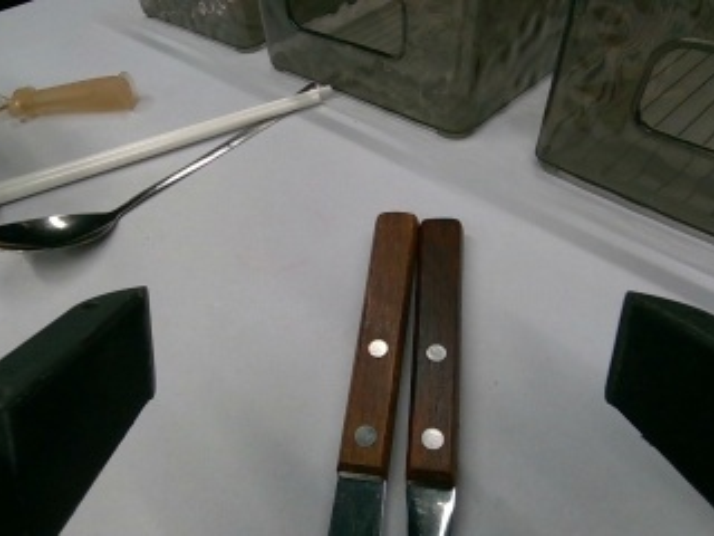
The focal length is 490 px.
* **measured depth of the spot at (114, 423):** 8 centimeters
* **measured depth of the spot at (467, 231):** 19 centimeters
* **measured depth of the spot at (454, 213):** 20 centimeters
